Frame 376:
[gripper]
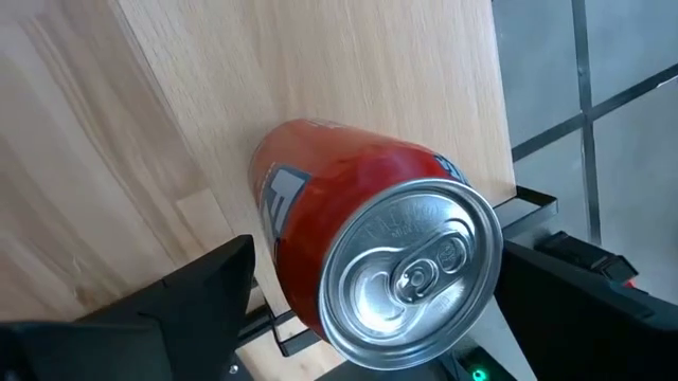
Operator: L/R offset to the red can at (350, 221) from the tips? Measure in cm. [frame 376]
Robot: 1.0 cm left
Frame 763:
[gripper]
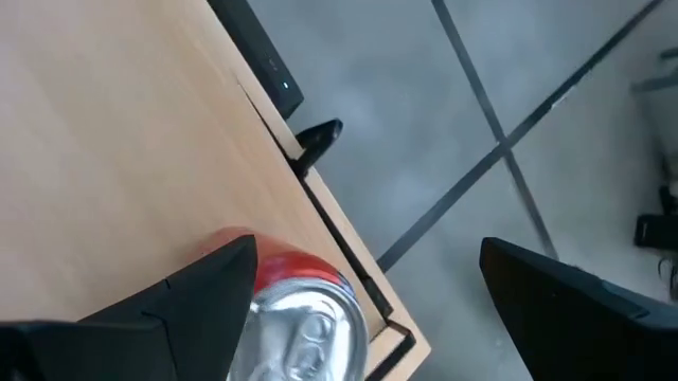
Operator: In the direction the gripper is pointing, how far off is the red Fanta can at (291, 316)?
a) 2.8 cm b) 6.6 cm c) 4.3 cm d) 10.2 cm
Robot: c)
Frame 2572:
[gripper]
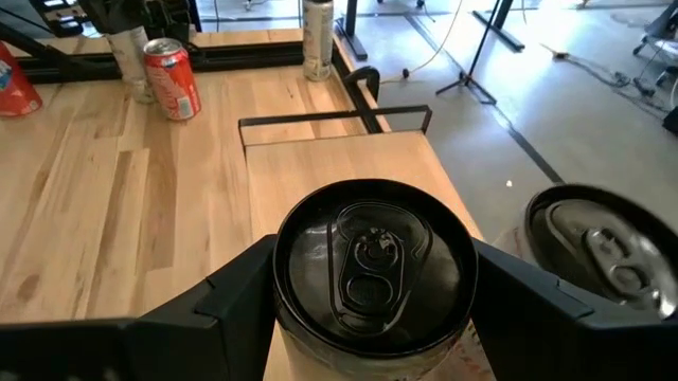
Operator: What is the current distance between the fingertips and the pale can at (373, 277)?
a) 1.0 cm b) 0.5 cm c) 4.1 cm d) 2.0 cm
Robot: d)
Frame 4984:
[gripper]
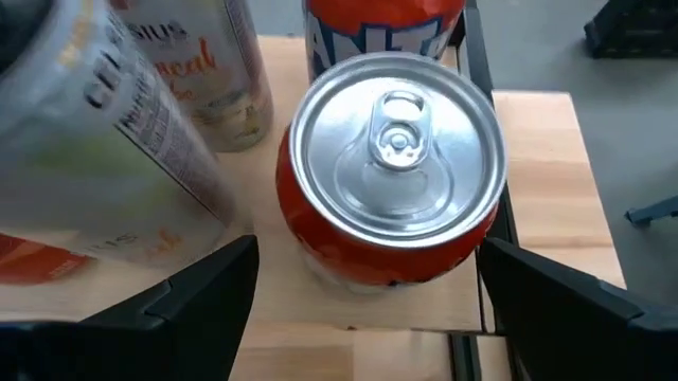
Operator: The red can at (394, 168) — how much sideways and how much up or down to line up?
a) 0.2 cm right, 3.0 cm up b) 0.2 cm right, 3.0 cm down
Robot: a)
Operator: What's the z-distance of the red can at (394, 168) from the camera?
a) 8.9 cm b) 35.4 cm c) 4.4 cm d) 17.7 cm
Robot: a)
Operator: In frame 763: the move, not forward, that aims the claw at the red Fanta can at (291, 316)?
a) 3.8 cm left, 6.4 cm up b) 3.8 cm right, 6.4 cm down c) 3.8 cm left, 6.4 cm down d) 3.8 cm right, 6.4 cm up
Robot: c)
